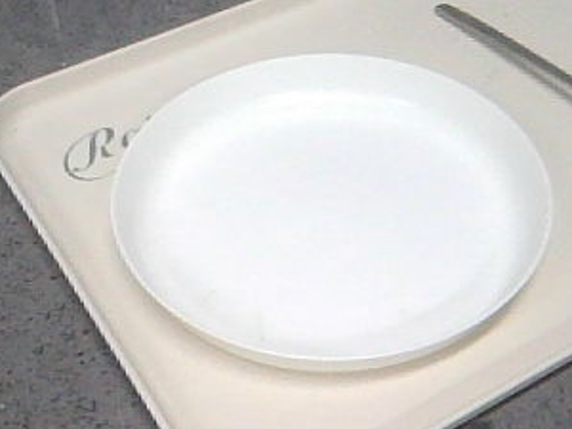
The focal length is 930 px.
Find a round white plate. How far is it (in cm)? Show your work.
Position in the image: (334, 212)
Endpoints: (111, 212), (550, 212)
Size in pixels = 550 − 111 = 439 px
Actual size ≈ 18.1 cm
Depth = focal length × actual size ÷ size in pixels = 930 × 18.1 ÷ 439 = 38.3 cm
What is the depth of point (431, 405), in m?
0.34
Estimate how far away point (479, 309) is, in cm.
36.3
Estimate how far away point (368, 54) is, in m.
0.48
